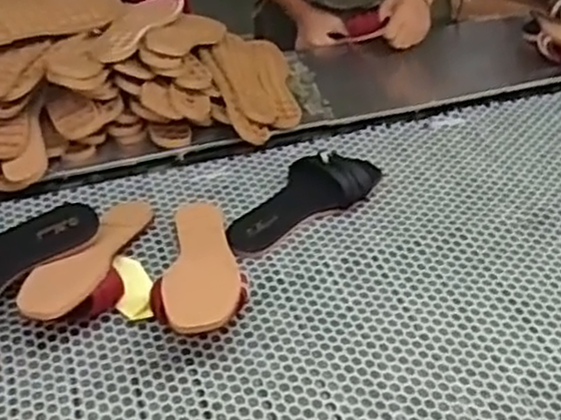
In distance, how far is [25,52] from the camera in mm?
1066

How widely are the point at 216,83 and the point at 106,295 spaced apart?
0.396 m

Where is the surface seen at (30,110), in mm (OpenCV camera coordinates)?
(-348, -139, 1049)

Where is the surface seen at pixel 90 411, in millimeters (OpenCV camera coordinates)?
(-202, 215, 800)

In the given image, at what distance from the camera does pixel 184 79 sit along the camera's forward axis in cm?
108.5

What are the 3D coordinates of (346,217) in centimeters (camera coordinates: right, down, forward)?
(9.0, 1.0, 103.5)

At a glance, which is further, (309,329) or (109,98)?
(109,98)

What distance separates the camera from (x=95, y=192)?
1.059m

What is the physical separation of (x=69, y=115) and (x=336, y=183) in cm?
38.6

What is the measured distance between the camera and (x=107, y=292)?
34.34 inches

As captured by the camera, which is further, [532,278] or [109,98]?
[109,98]

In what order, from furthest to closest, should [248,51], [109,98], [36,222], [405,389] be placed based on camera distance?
[248,51]
[109,98]
[36,222]
[405,389]

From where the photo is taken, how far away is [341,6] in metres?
1.306

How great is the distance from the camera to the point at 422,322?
2.945 ft

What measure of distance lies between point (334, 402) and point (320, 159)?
0.359m

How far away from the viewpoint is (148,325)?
34.82 inches

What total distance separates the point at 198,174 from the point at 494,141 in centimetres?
46.5

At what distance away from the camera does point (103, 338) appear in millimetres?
874

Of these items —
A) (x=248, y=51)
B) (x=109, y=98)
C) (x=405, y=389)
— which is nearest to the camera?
(x=405, y=389)

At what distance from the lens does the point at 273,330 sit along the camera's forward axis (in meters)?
0.887

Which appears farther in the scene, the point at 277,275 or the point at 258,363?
the point at 277,275

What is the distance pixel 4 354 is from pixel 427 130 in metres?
0.703

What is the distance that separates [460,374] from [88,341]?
1.399 feet
